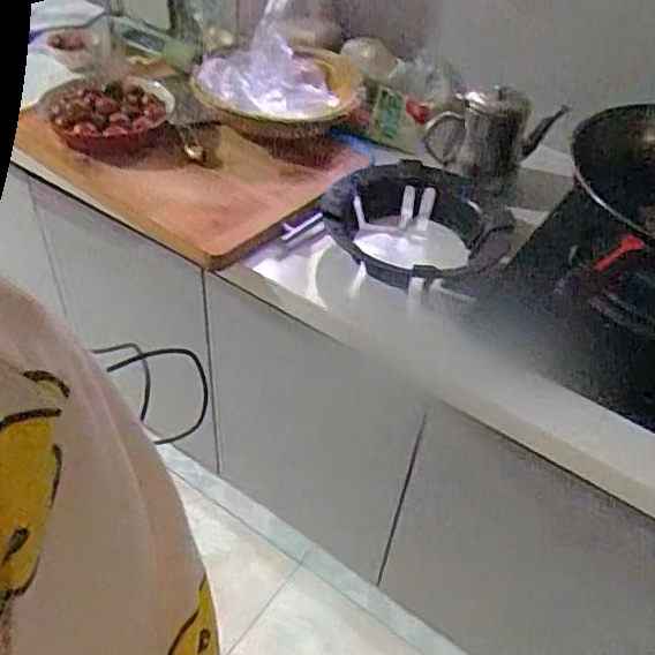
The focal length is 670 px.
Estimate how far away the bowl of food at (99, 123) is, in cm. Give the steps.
Endpoints: (41, 110), (175, 106)
Physical size: about 20.0 cm
Apparent size = sqrt((175 - 41)^2 + (110 - 106)^2) = 134 px
Depth = focal length * physical size / apparent size = 670 * 20.0 / 134 = 100.0 cm
